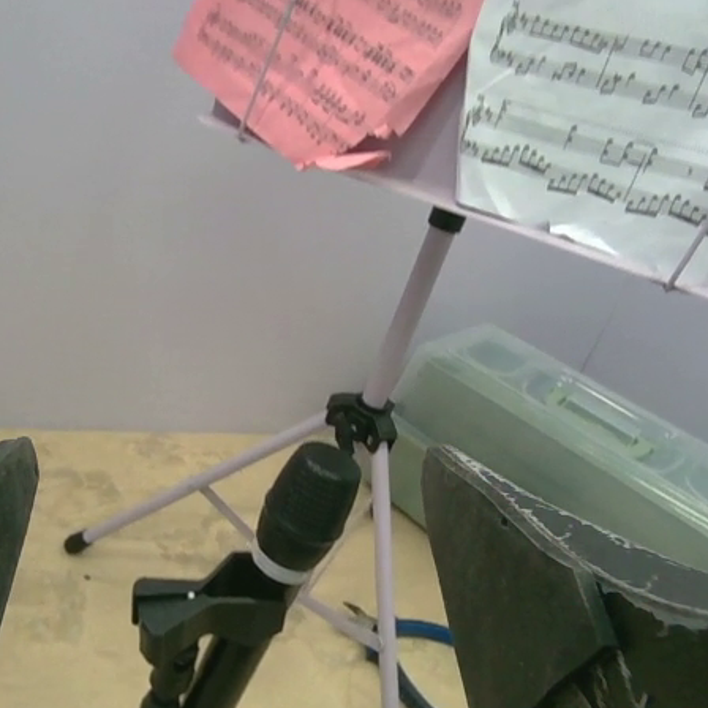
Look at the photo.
Which direction and how far sideways to align the fingertips with the pink paper at (372, 48)? Answer in a sentence.
=> The side offset from the fingertips to the pink paper at (372, 48) works out to 3.0 inches to the right.
am i left of the white music sheet at (636, 56)
Return a boolean.
=> true
The distance from the gripper fingertips to the black microphone at (231, 607) is what? Answer in a sentence.
=> The gap between the jaw tips and the black microphone at (231, 607) is about 9.6 inches.
Looking down the gripper's axis, how far ahead of the tips is the white music sheet at (636, 56)? Answer in a sentence.
=> The approach-axis offset between the TCP and the white music sheet at (636, 56) is 10.5 inches.
How far does the hand need to go straight ahead to be even with the pink paper at (372, 48)? Answer in a sentence.
=> Along the gripper's pointing direction, the pink paper at (372, 48) lies ahead of the fingertips by 13.4 inches.
